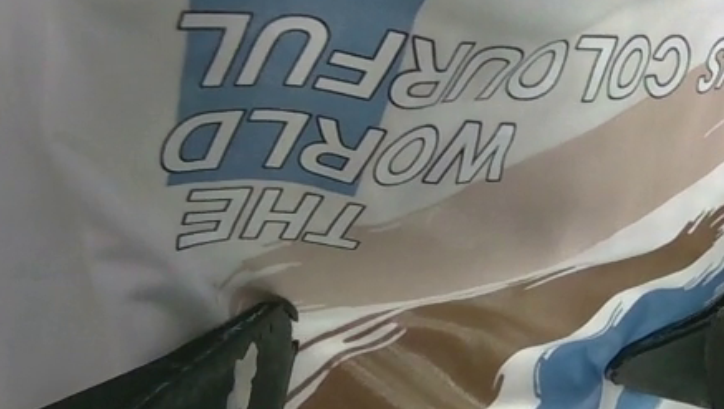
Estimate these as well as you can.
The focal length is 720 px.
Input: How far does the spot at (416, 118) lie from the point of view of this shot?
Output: 147 mm
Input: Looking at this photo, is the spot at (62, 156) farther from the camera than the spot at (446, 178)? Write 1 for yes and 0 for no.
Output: 0
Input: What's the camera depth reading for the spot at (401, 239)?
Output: 160 mm
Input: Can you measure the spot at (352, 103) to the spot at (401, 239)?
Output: 36 mm
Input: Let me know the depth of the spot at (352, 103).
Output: 139 mm
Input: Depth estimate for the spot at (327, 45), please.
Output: 131 mm
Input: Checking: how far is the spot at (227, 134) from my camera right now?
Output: 133 mm
